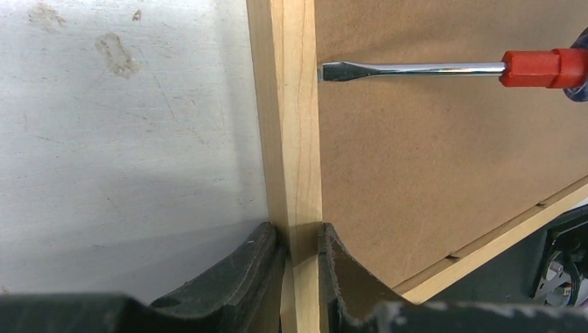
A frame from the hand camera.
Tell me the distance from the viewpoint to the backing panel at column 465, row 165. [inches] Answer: Roughly 7.9 in.
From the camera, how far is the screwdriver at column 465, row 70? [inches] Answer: Roughly 5.2 in.
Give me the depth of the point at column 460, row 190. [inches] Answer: Roughly 8.1 in.
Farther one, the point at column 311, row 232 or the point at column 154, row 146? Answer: The point at column 311, row 232.
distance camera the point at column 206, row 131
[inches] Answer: Roughly 4.9 in.
